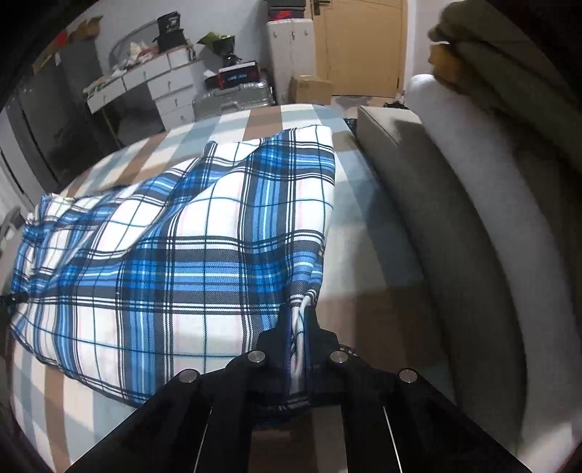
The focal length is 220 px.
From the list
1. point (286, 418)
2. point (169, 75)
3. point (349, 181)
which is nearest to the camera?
point (286, 418)

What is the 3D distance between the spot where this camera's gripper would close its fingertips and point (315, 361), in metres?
0.050

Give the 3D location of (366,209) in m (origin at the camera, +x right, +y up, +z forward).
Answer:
(0.069, 0.038, 0.210)

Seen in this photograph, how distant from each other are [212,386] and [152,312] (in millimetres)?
95

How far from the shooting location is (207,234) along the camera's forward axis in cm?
15.4

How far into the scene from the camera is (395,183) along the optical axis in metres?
0.196

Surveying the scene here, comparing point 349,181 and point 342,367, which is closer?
point 342,367

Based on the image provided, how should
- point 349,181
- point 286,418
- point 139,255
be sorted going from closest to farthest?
point 286,418
point 139,255
point 349,181

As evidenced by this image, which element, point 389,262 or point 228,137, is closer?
point 389,262

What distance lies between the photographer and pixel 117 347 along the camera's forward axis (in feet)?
0.369

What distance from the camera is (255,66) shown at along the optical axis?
97.2 centimetres

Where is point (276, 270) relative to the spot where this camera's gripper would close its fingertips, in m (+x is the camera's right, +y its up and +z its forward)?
(-0.014, 0.022, 0.016)

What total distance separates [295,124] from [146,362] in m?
0.380

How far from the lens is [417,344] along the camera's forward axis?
0.134 meters

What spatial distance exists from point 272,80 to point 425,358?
159.7 cm

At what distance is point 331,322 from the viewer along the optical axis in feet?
0.489

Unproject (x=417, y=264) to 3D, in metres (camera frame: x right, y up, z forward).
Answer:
(0.103, -0.014, 0.170)

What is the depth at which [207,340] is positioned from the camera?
12.4cm

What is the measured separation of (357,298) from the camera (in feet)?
0.523

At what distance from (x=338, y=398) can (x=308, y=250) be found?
95 millimetres

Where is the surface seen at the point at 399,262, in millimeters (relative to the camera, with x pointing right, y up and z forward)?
(87, -11, 174)

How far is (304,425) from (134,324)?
0.445 feet

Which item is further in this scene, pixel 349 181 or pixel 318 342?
pixel 349 181

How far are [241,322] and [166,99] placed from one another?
174.5 centimetres

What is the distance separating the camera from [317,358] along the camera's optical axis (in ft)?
0.268

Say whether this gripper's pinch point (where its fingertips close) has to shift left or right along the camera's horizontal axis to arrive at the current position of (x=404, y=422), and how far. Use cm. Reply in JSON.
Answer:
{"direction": "right", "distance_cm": 3.4}

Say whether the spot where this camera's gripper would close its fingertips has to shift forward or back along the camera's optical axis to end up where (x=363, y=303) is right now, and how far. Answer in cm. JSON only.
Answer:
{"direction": "forward", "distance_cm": 2.7}
